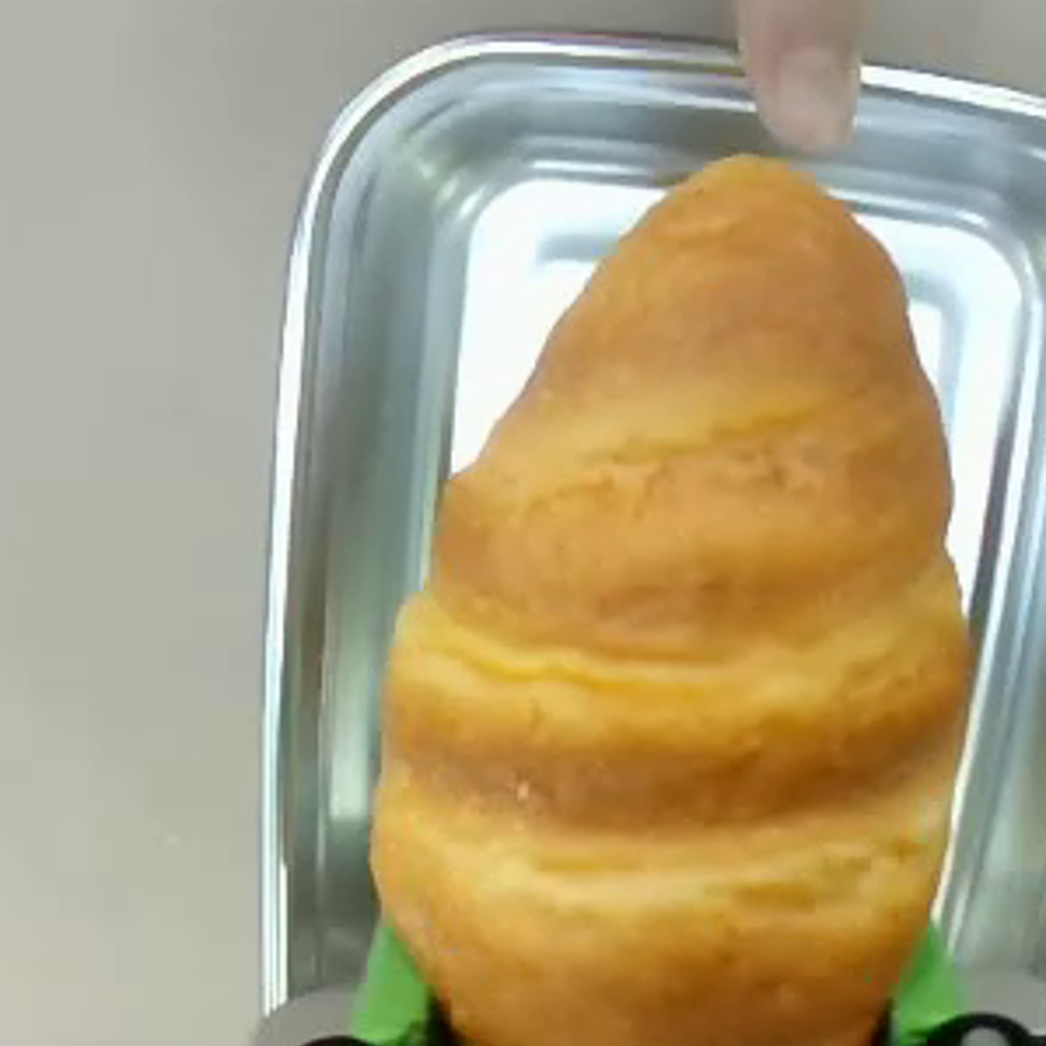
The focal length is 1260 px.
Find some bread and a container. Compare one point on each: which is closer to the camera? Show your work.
Bread: at (680, 711), depth ≈ 10.3 cm
Container: at (316, 575), depth ≈ 18.2 cm
Depths: 10.3 < 18.2
Answer: bread
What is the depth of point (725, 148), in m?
0.201
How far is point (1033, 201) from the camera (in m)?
0.185
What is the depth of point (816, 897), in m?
0.106
